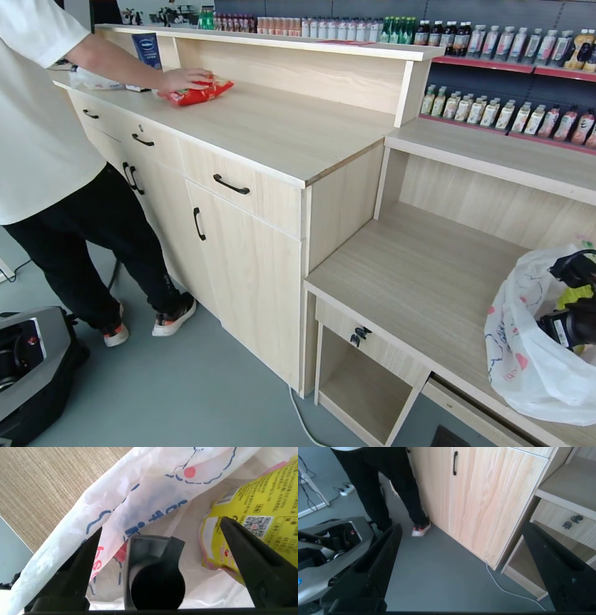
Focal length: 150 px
The distance between the lens and the yellow packet near (x=254, y=521) is five inches.
The distance between the lens and the surface at (x=51, y=463) is seven inches.
The distance between the lens and the surface at (x=9, y=498) is seven inches.
The distance between the lens and the surface at (x=21, y=460) is seven inches.
The distance between the lens and the surface at (x=34, y=502) is seven inches.
The distance between the lens and the surface at (x=201, y=583) is nine inches.
The range offset of the surface at (x=70, y=482) beyond the surface at (x=63, y=585) is five inches.
